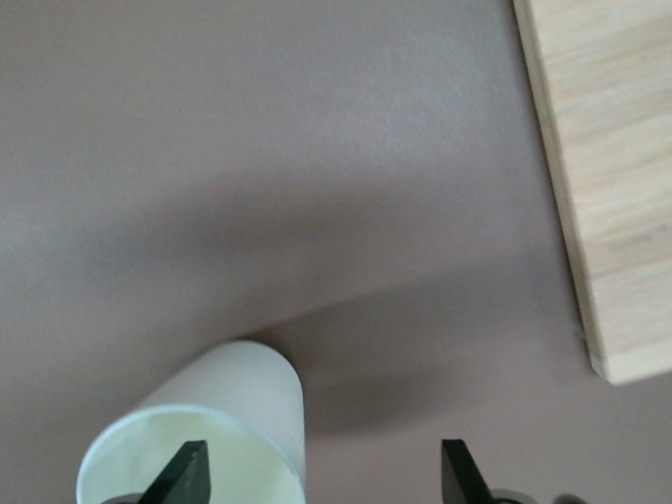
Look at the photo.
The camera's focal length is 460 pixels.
Relative to the jaws and in their own frame, the cup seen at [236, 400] is 0.029 m to the left, 0.022 m up and 0.007 m back.
